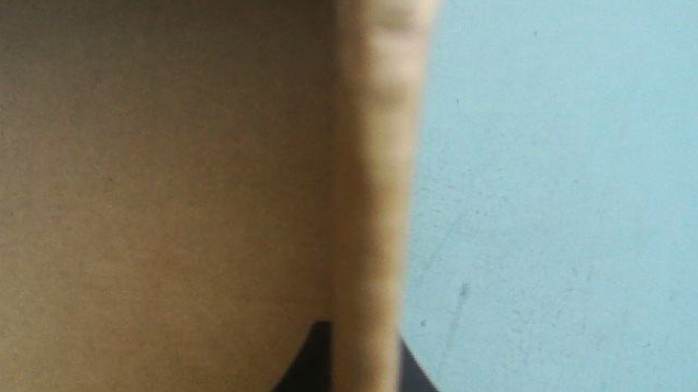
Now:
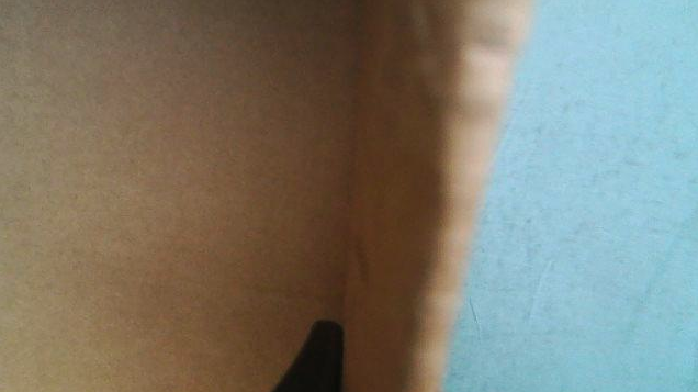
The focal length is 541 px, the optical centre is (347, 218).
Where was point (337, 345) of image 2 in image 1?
on the gripper
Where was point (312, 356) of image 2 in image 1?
on the gripper
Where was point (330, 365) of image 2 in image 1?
on the gripper
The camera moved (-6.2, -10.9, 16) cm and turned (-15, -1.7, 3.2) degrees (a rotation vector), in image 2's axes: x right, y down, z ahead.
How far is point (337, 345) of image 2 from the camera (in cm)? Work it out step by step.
Same point in image 1: it moves with the camera, so can't triangulate
Depth by eye: about 10.5 cm
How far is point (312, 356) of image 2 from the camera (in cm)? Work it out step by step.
Same point in image 1: it moves with the camera, so can't triangulate
Depth by eye: about 10.0 cm
